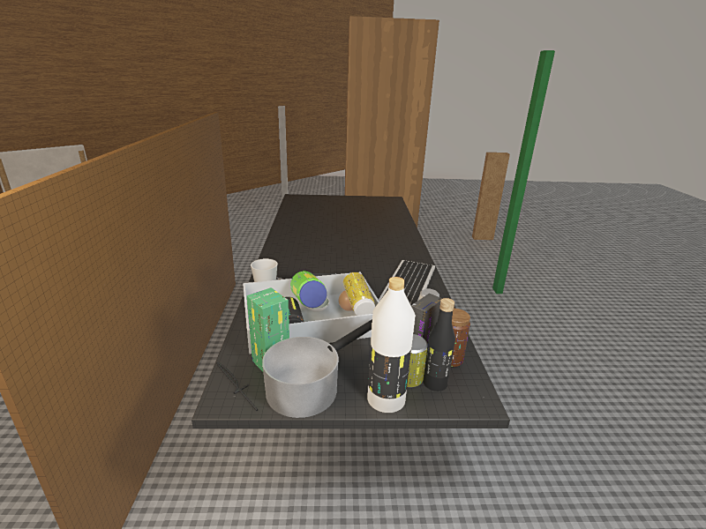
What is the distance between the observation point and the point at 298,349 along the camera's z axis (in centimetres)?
102.6

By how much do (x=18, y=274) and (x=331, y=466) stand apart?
114.0 cm

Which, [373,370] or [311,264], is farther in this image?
[311,264]

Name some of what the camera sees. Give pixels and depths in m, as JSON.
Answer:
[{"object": "jar", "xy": [358, 294], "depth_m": 1.173}, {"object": "bottle", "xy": [440, 349], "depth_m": 0.942}, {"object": "pot", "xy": [304, 368], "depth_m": 1.045}, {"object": "box", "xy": [266, 322], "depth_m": 0.959}]

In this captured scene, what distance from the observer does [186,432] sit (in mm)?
1620

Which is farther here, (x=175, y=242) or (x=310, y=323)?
(x=175, y=242)

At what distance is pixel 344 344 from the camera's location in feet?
3.274

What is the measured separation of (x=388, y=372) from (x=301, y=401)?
19.6 cm

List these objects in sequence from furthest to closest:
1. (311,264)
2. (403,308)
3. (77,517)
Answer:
(311,264) > (77,517) > (403,308)

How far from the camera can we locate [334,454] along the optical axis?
155.1 cm

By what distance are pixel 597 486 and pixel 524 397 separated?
0.444 m

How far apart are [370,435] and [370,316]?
0.717 m

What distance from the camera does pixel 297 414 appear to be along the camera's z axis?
2.959 feet

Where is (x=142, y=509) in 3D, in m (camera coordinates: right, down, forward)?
(-0.678, 0.789, 1.339)

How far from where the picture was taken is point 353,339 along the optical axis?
101.1 cm

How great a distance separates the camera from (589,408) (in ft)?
5.926

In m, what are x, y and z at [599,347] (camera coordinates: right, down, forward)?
(1.312, 0.444, 2.210)

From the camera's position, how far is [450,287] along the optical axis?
276.1 cm
